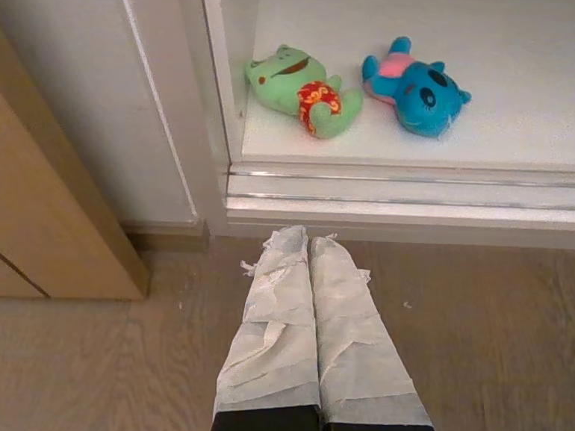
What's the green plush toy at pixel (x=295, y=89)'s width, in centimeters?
~9.9 cm
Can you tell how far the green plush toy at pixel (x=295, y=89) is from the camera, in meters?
~0.757 m
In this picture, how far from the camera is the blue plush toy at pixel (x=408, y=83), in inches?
~29.0 in
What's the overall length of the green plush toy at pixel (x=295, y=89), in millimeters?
~179 mm
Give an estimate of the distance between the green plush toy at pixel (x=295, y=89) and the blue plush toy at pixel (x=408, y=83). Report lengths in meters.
~0.171 m
